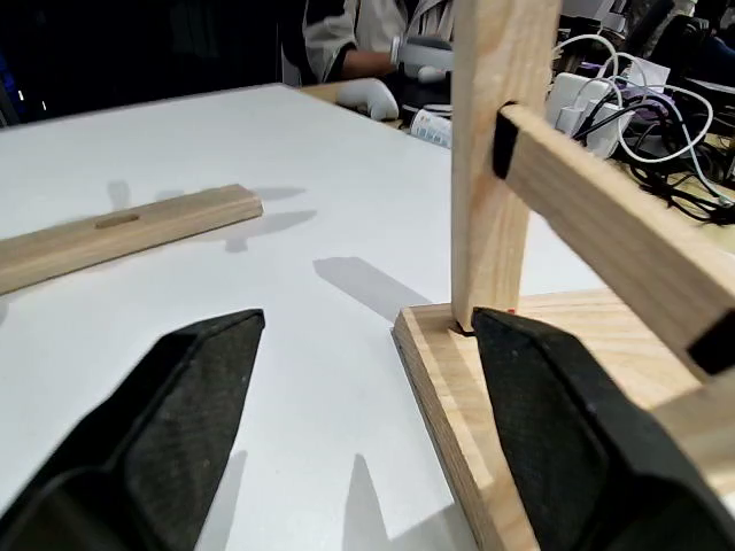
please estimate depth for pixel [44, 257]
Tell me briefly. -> I'd say 22.5 centimeters.
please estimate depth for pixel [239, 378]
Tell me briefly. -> I'd say 8.7 centimeters.
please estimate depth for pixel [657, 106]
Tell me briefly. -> I'd say 56.0 centimeters.
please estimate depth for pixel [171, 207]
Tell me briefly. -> I'd say 27.3 centimeters.
